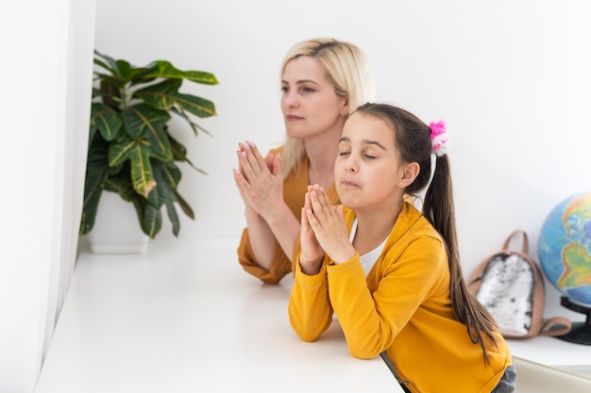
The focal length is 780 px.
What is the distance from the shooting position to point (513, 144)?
10.0 ft

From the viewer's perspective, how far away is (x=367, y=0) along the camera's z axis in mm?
2879

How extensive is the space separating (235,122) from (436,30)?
2.75 ft

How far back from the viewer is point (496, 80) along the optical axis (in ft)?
9.86

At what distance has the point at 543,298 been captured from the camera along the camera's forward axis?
3.00 meters

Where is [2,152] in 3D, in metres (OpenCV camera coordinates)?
(-0.42, -0.06, 1.12)

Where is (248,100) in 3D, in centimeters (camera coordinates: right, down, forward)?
(-17, -35, 284)

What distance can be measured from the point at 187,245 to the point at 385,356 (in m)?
1.29

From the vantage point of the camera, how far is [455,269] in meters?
1.52

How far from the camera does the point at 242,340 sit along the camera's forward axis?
4.88 ft

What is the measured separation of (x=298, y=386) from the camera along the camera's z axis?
48.4 inches

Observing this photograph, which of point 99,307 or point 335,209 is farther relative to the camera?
point 99,307

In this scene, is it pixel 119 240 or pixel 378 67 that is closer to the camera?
pixel 119 240

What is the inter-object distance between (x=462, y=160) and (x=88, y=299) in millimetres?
1701

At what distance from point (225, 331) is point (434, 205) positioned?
491 millimetres

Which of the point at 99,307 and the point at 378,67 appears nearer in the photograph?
the point at 99,307

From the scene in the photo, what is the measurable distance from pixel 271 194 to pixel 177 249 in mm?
733

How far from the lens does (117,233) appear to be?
245 cm

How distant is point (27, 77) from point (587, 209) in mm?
2217

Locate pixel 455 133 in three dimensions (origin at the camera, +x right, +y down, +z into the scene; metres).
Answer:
(0.62, -0.25, 3.01)

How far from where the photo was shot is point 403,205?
157 centimetres

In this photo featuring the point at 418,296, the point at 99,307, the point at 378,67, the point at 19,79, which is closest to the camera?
the point at 19,79

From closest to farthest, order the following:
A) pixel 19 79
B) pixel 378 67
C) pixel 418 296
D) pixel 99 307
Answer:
pixel 19 79
pixel 418 296
pixel 99 307
pixel 378 67
